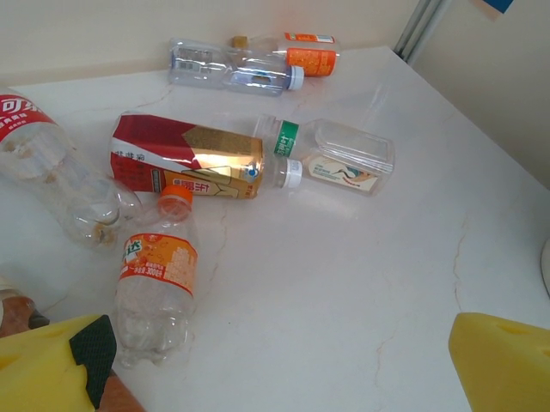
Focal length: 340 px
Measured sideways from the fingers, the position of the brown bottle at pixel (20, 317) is 17 cm to the left.
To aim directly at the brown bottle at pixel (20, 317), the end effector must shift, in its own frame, down.
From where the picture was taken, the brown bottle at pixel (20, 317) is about 22 cm away.
